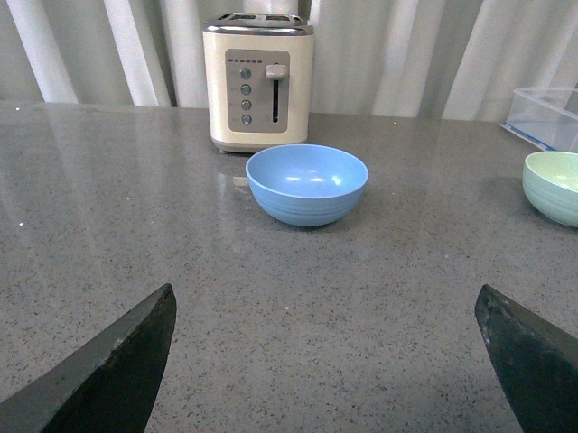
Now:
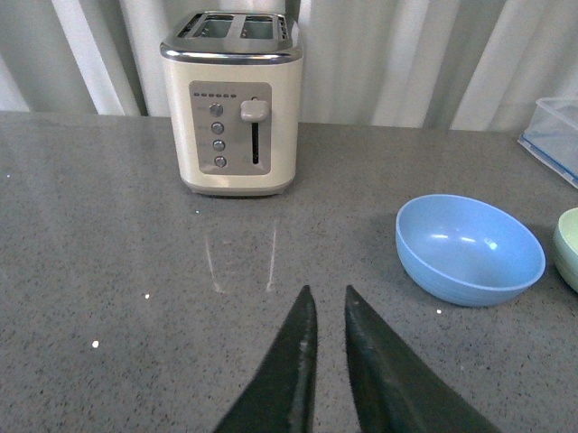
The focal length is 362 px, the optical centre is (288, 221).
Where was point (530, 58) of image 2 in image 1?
[507, 53]
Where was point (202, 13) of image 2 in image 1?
[230, 14]
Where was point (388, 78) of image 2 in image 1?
[386, 71]
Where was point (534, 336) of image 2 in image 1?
[506, 241]
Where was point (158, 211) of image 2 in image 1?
[191, 165]
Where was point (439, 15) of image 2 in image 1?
[426, 16]
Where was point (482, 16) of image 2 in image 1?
[463, 18]
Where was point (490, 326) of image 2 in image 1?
[471, 234]
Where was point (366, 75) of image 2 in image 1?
[366, 68]
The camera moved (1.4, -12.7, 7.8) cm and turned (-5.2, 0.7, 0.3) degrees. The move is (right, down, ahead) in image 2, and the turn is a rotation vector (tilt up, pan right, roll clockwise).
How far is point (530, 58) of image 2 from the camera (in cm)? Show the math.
Same point in image 1: (507, 53)
Lens distortion: small
Without the rotation = (507, 53) rotated by (5.2, -0.7, -0.3) degrees = (510, 11)
Disparity in y = 11 - 58 = -47 px
Pixels from centre = 11 - 221 = -210 px
Depth = (focal length × move down - pixels from centre × move ahead) / disparity = (362 × (-12.7) - (-210) × 7.8) / (-47) = (-4597.4 - (-1638)) / (-47) = -2959.4 / (-47) = 63.0 cm
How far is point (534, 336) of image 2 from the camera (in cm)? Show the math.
Same point in image 1: (506, 241)
Lens distortion: small
Without the rotation = (506, 241) rotated by (5.2, -0.7, -0.3) degrees = (500, 207)
Disparity in y = 207 - 336 = -129 px
Pixels from centre = 207 - 221 = -14 px
Depth = (focal length × move down - pixels from centre × move ahead) / disparity = (362 × (-12.7) - (-14) × 7.8) / (-129) = (-4597.4 - (-109.2)) / (-129) = -4488.2 / (-129) = 34.8 cm
